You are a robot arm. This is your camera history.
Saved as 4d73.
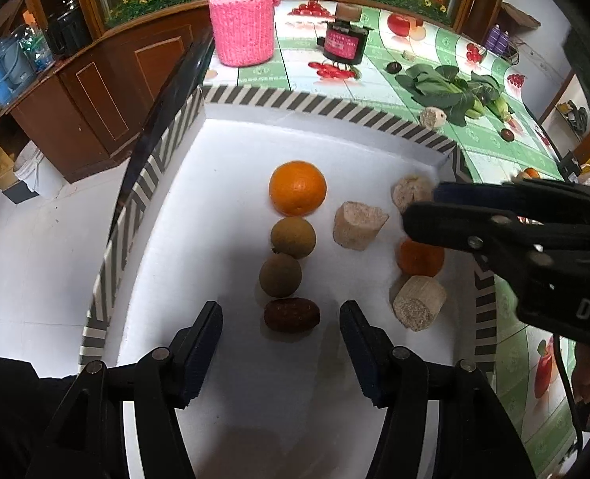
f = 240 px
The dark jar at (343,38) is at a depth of 9.2 inches.
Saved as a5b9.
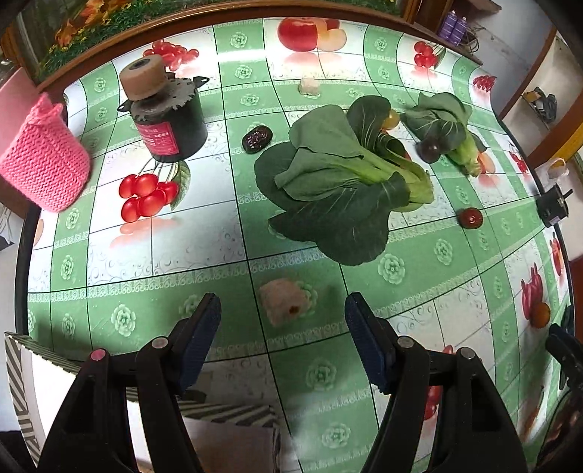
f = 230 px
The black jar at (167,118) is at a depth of 5.2 inches.
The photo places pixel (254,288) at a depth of 5.5 inches.
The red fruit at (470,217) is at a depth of 6.5 inches.
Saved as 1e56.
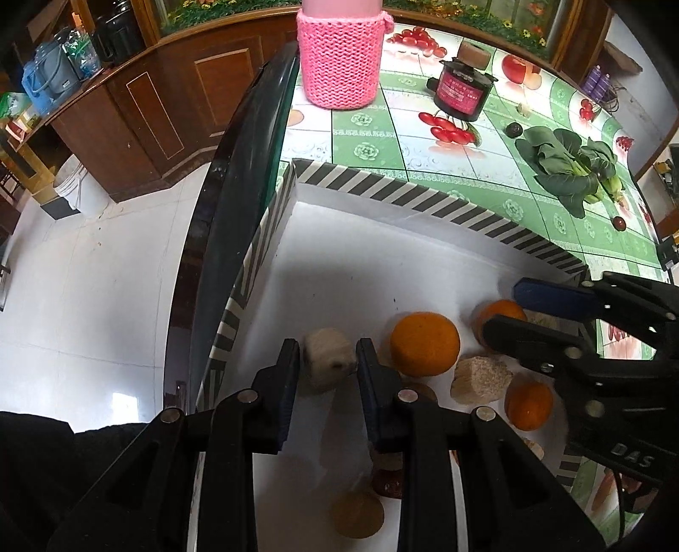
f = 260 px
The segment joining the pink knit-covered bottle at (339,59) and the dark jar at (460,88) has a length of 5.1 inches.
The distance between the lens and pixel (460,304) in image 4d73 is 5.6 inches.
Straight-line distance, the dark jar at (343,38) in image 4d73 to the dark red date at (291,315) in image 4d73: 12.9 inches.
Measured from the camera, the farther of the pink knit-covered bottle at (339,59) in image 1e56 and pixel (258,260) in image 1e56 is the pink knit-covered bottle at (339,59) in image 1e56.
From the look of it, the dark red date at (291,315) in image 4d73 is 4.6 inches from the camera.
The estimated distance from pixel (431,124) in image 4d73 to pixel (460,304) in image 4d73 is 7.3 inches.
